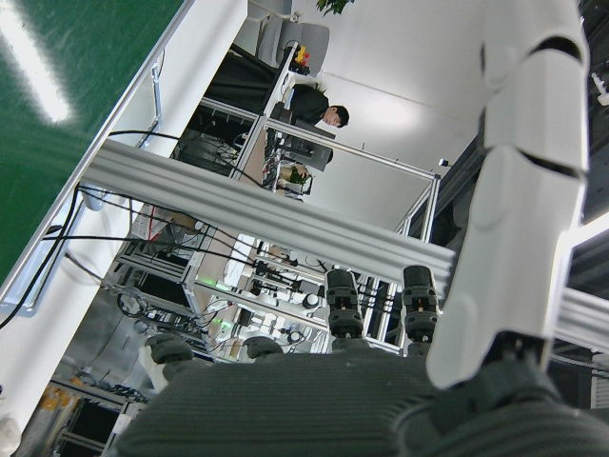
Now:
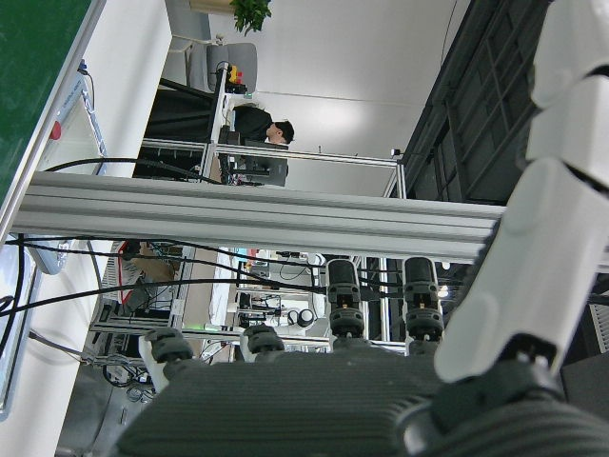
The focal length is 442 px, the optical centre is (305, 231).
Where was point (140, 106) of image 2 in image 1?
[202, 76]
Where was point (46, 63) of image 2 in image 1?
[124, 74]
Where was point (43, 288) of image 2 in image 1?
[83, 220]
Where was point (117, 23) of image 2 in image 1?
[198, 1]
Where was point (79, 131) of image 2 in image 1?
[142, 97]
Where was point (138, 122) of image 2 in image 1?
[197, 90]
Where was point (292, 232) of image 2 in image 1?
[281, 232]
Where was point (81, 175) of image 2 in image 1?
[132, 147]
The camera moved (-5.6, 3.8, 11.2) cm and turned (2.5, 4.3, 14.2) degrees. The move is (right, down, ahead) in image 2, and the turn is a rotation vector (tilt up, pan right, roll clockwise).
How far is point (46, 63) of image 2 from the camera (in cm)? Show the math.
Match in image 1: (124, 74)
Lens distortion: small
With the camera's turn undone = (124, 74) rotated by (-2.5, -4.3, -14.2) degrees = (55, 144)
Parallax in y = 144 - 63 = 81 px
Pixels from centre = 144 - 231 = -87 px
Depth = (focal length × move down - pixels from centre × move ahead) / parallax = (442 × 3.8 - (-87) × 11.2) / 81 = (1679.6 - (-974.4)) / 81 = 2654 / 81 = 32.8 cm
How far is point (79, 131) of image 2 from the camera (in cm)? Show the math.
Match in image 1: (142, 97)
Lens distortion: small
With the camera's turn undone = (142, 97) rotated by (-2.5, -4.3, -14.2) degrees = (79, 162)
Parallax in y = 162 - 131 = 31 px
Pixels from centre = 162 - 231 = -69 px
Depth = (focal length × move down - pixels from centre × move ahead) / parallax = (442 × 3.8 - (-69) × 11.2) / 31 = (1679.6 - (-772.8)) / 31 = 2452.4 / 31 = 79.1 cm
